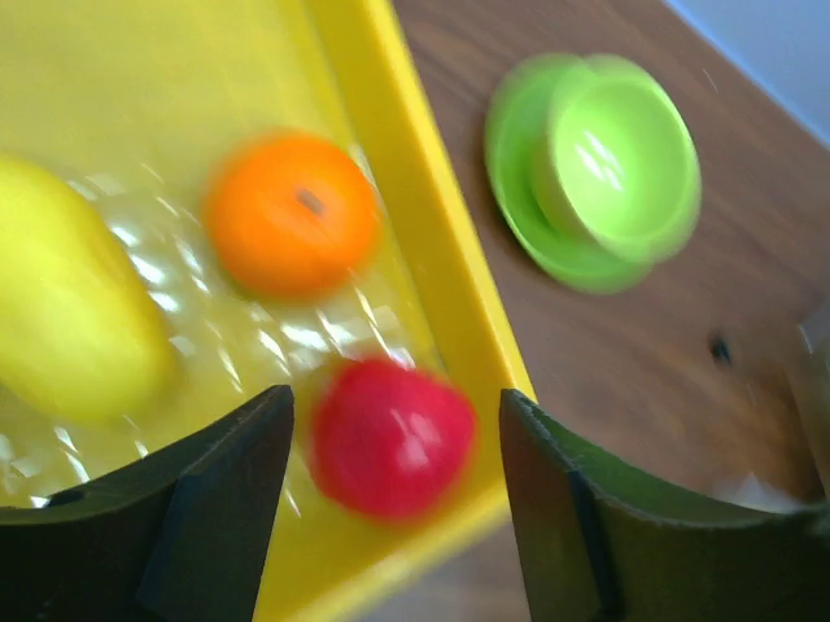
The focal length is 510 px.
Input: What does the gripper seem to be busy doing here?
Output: Picking up or placing toy fruit
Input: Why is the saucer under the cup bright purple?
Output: It's actually green, not purple.
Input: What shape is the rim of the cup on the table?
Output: Round
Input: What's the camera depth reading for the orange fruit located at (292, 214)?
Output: 21.1 centimeters
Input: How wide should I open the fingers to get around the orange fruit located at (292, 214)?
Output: 7.4 centimeters
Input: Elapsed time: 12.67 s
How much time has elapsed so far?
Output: 12.67 s
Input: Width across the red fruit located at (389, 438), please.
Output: 7.0 centimeters
